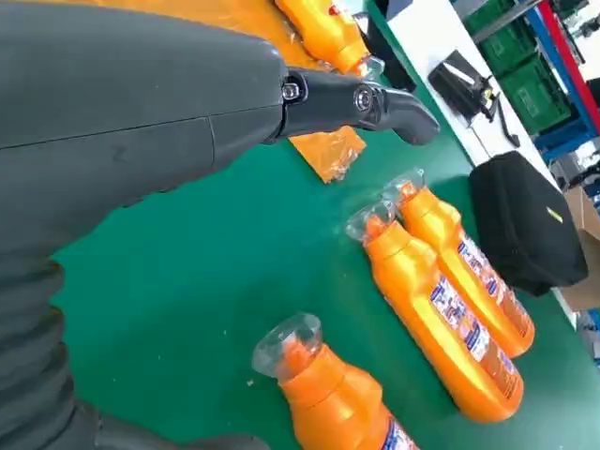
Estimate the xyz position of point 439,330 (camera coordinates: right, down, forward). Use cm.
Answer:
(15.6, 11.8, 43.6)

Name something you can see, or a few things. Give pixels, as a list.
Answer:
- black bag [524, 226]
- yellow sheet [332, 150]

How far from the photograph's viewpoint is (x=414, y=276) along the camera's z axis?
43.3 centimetres

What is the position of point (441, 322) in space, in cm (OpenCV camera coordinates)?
(15.8, 11.0, 43.6)

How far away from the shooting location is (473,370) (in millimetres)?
436

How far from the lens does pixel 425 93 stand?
0.786 m

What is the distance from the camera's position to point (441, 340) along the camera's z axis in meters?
0.437

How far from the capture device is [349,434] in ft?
0.995

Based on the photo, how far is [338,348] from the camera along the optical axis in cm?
40.2

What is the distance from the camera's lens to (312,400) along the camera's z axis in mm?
305

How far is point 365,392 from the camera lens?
320 mm
